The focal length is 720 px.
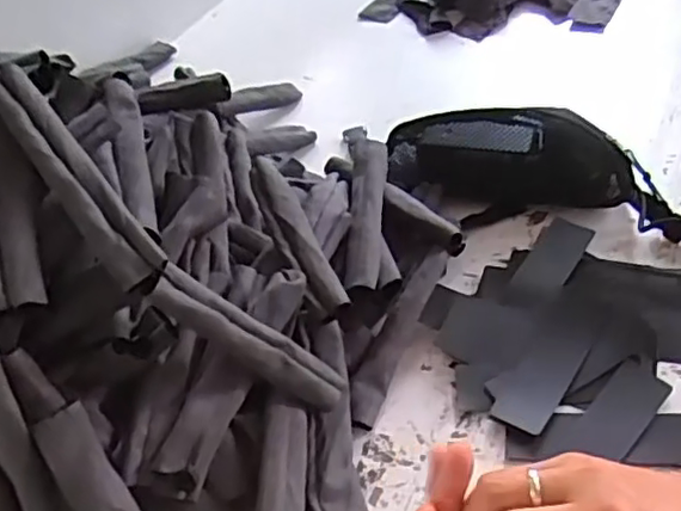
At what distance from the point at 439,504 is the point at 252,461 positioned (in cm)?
27.5

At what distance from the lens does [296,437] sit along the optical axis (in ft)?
1.870

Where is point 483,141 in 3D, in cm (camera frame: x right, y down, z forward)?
(15.8, -12.6, 78.3)

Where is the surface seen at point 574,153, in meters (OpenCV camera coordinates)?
(0.245, -0.108, 0.734)

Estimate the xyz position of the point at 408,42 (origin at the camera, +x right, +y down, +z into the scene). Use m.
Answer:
(0.103, -0.319, 1.081)

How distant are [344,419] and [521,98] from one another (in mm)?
634

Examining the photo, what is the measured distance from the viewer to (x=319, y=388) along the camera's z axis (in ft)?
1.908

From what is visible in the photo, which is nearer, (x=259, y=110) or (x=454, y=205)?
(x=454, y=205)

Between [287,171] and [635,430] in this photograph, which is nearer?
[635,430]

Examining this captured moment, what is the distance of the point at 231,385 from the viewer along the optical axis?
0.554 metres

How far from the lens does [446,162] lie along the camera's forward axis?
2.570 ft

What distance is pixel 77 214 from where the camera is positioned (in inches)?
19.75

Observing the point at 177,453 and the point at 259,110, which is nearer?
the point at 177,453

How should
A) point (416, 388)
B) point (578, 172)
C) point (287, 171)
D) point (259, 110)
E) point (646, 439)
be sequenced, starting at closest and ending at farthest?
point (646, 439)
point (416, 388)
point (578, 172)
point (287, 171)
point (259, 110)

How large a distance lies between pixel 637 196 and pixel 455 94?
43.0cm

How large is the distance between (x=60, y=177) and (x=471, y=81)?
69.6 centimetres

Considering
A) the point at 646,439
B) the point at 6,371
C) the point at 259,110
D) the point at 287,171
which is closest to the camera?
the point at 6,371

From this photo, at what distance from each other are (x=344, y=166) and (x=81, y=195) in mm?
338

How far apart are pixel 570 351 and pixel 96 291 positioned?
38.5 centimetres

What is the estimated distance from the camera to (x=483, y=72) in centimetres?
104.1

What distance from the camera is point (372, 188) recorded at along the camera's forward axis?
0.715m

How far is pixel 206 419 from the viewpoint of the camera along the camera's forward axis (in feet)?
1.769

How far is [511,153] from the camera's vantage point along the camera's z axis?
0.772 metres
